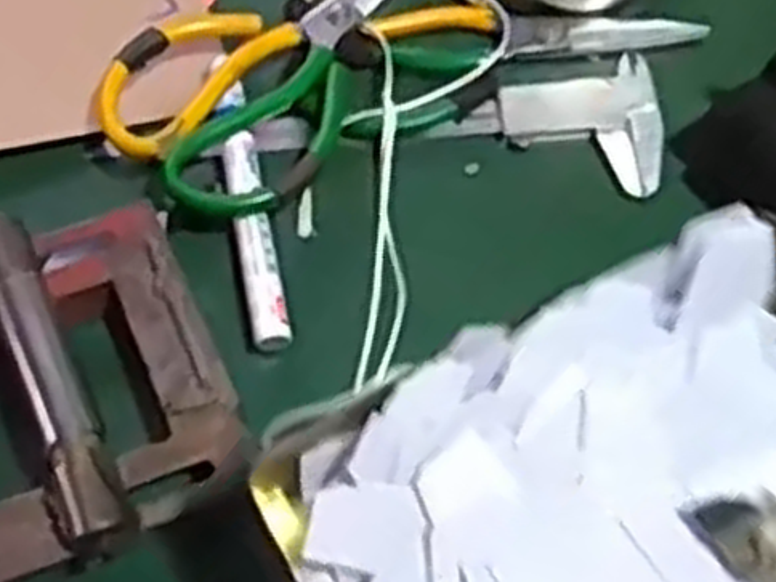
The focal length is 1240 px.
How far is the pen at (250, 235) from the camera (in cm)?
52.8
